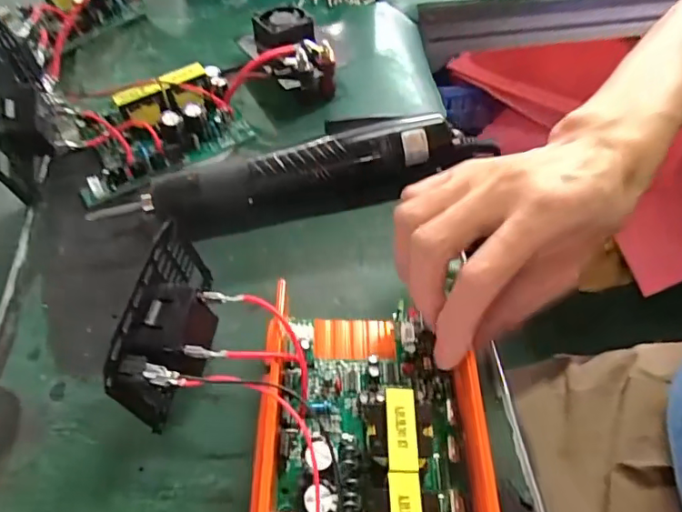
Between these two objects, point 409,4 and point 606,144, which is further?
point 409,4

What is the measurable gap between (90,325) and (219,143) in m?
0.157

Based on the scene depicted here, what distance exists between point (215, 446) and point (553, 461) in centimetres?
32.2

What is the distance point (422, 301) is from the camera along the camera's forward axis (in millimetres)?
250

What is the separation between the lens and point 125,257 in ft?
1.062

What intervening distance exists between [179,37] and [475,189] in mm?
330

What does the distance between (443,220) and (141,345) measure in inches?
5.78

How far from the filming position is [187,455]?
0.862ft

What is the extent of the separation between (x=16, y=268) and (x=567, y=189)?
32.2 cm

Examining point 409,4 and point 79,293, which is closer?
point 79,293

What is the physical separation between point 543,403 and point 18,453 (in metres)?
0.429

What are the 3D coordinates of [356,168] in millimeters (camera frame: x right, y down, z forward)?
(9, -57, 336)

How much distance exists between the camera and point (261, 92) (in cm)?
39.8

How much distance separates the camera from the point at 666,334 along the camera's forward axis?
1130mm

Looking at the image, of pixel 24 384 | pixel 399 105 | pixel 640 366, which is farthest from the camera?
pixel 640 366

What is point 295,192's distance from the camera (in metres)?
0.334

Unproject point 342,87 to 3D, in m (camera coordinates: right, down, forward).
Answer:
(0.001, -0.133, 0.406)

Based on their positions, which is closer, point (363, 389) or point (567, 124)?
point (363, 389)

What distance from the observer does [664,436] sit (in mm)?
423

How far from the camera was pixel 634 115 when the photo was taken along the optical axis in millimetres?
292

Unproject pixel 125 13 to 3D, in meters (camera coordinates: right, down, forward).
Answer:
(-0.198, -0.222, 0.455)

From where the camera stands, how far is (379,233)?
0.340 m

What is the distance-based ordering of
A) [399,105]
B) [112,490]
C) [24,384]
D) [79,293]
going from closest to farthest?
[112,490]
[24,384]
[79,293]
[399,105]
